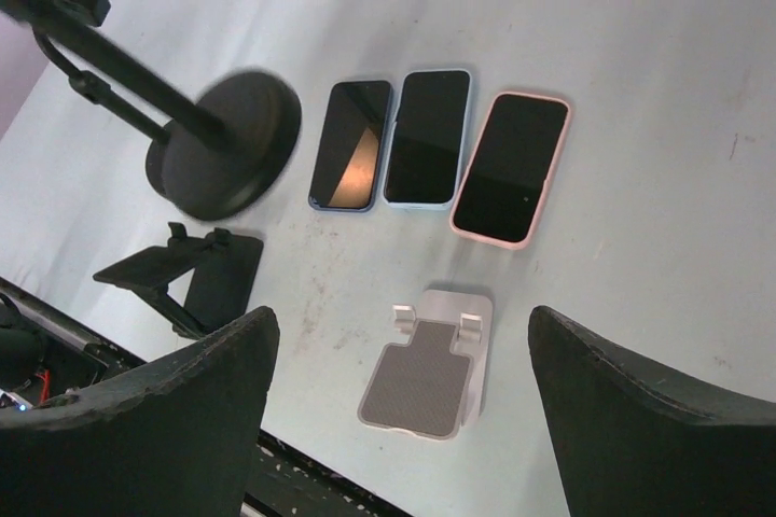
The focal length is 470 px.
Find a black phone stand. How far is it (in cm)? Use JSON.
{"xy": [222, 304], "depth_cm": 47.0}
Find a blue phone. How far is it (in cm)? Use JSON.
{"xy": [346, 171], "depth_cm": 47.3}
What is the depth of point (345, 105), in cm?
49.5
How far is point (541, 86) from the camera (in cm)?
45.2
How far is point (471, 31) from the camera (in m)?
0.490
